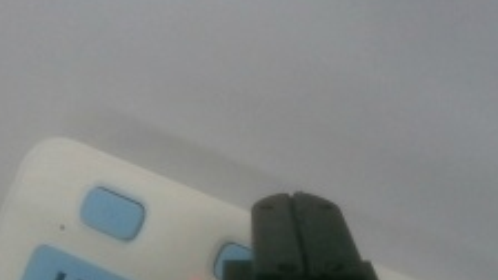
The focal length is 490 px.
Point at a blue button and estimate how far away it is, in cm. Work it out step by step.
Position in the image: (112, 214)
Opposite edges: (86, 201), (141, 226)
Size in pixels = sqrt((141 - 86)^2 + (226 - 201)^2) = 60 px
Actual size ≈ 1.8 cm
Distance = focal length * actual size / size in pixels = 490 * 1.8 / 60 = 14.7 cm
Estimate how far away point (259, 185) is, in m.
0.17
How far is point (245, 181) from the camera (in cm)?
16.9
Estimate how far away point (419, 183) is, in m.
0.17
